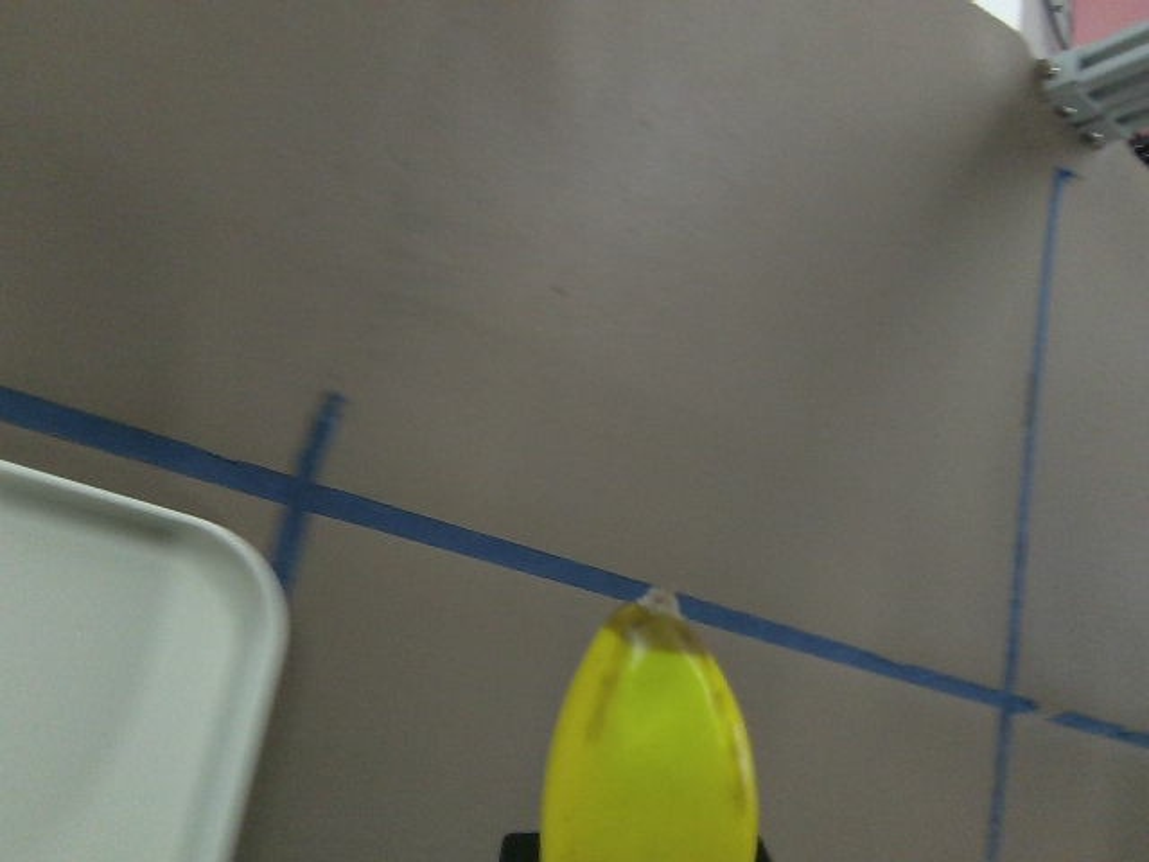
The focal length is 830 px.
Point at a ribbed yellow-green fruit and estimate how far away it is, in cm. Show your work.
Pixel: (649, 764)
Edges: (557, 726), (744, 726)
Apparent size = 744 - 557 = 187 px
Physical size ≈ 3.2 cm
Distance = focal length · physical size / apparent size = 830 · 3.2 / 187 = 14.2 cm
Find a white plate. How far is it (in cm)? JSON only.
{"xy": [146, 620], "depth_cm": 25.2}
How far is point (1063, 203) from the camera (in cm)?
50.1
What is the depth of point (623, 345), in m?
0.345
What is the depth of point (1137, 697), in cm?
49.3
